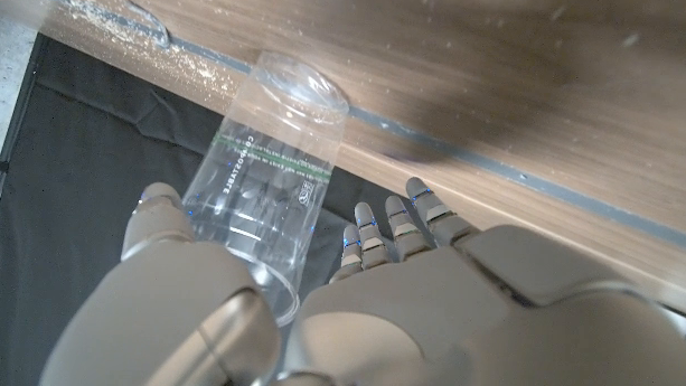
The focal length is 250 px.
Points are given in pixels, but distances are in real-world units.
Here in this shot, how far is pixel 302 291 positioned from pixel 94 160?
57.8cm

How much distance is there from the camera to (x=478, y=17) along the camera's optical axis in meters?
0.067

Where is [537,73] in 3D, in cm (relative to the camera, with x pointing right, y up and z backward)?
(5.6, 3.1, -7.5)

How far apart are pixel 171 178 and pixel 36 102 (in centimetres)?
48.8

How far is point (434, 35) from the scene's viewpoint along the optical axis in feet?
0.256

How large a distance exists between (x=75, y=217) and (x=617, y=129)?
0.863 meters

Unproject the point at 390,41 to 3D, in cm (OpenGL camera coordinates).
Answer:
(1.6, 4.8, -8.9)

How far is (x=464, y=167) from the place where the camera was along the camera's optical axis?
16.7 cm

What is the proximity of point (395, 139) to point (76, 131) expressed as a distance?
2.632 ft

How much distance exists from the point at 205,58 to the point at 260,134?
12.2 cm

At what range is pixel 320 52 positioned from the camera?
114 millimetres

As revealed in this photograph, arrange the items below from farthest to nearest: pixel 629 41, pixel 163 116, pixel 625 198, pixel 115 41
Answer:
pixel 163 116
pixel 115 41
pixel 625 198
pixel 629 41

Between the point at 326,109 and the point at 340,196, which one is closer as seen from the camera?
the point at 326,109

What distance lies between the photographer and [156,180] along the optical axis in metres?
0.517

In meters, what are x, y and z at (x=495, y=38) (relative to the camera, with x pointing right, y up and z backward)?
(0.041, 0.038, -0.071)

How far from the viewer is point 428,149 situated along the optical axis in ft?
0.550

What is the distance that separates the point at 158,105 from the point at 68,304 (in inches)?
18.45

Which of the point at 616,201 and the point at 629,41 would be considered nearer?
the point at 629,41

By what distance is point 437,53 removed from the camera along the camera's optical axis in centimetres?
8.4

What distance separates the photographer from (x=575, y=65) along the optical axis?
6.8cm

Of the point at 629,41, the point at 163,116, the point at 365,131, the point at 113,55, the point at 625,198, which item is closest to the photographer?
the point at 629,41

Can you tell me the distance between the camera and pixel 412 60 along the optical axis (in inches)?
3.67

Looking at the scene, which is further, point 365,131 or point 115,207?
point 115,207
